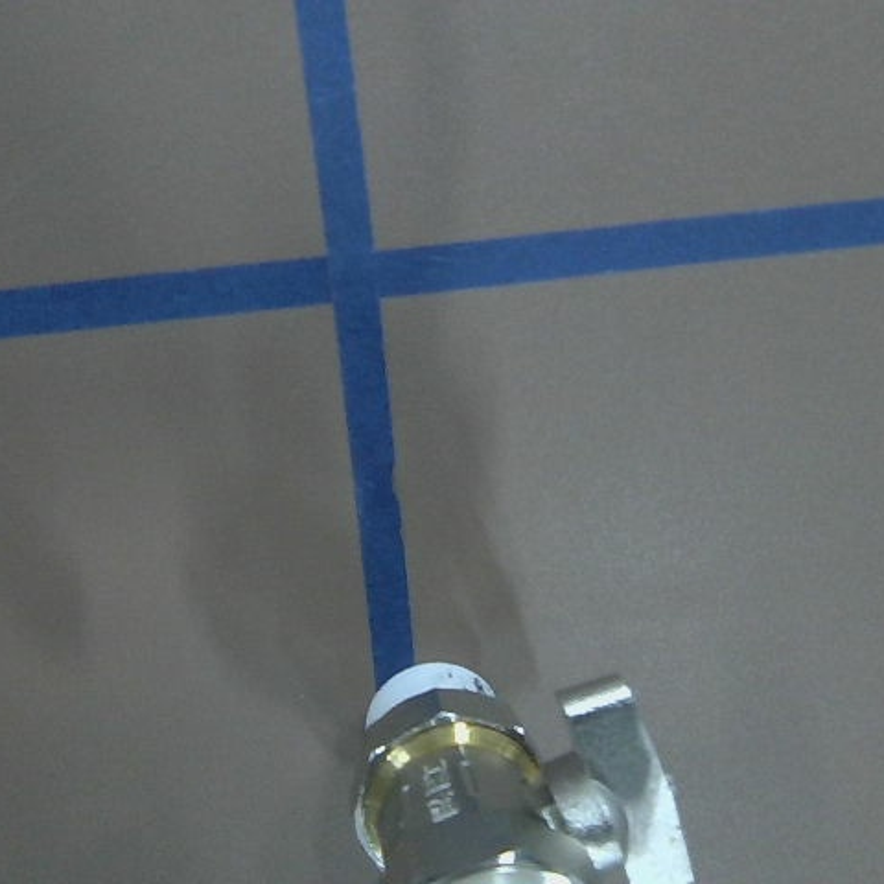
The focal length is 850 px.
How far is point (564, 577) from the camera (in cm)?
20.3
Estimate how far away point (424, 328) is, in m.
0.19
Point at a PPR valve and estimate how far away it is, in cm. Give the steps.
Position in the image: (459, 805)
Endpoints: (361, 773), (663, 773)
Size in pixels = 663 - 361 = 302 px
Physical size ≈ 5.8 cm
Distance = focal length · physical size / size in pixels = 850 · 5.8 / 302 = 16.3 cm
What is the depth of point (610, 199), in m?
0.18
